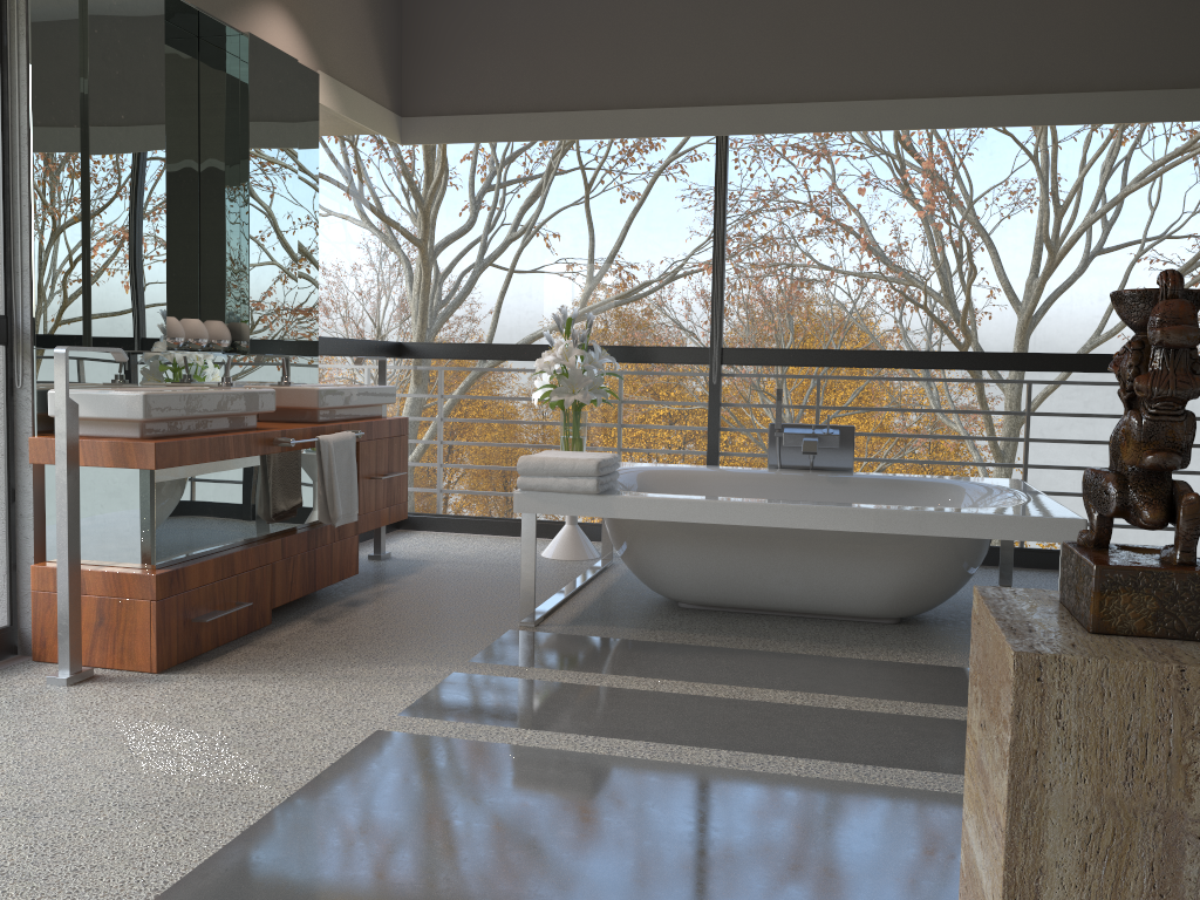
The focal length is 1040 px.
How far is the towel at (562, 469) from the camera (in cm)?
390.0
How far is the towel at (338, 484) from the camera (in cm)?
407.7
